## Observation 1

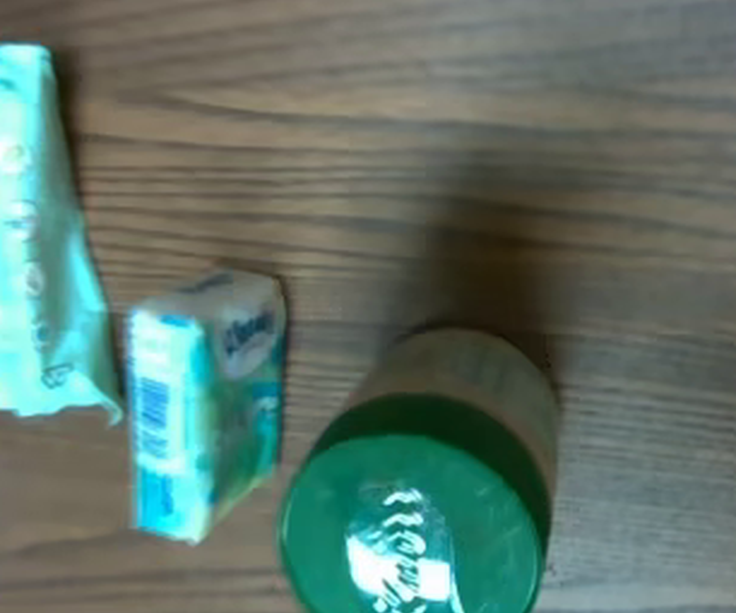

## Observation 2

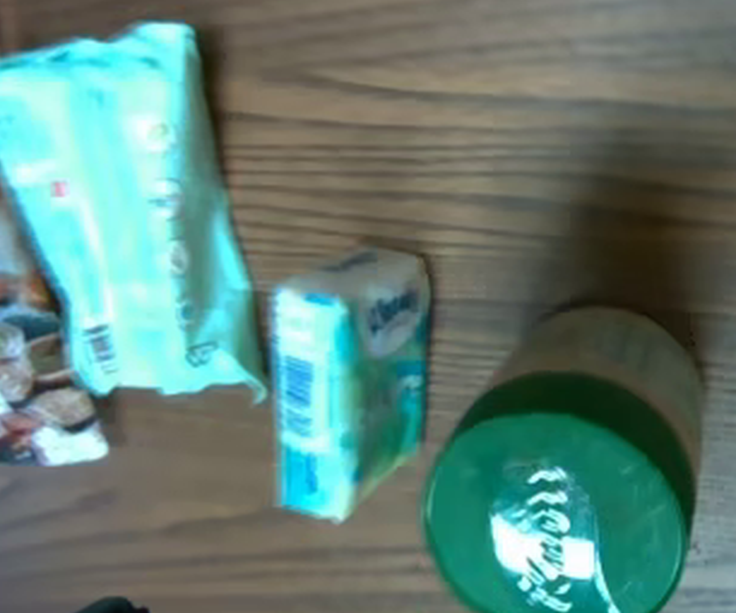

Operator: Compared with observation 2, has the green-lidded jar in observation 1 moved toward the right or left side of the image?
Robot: left
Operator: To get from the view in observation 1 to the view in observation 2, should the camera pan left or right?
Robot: left
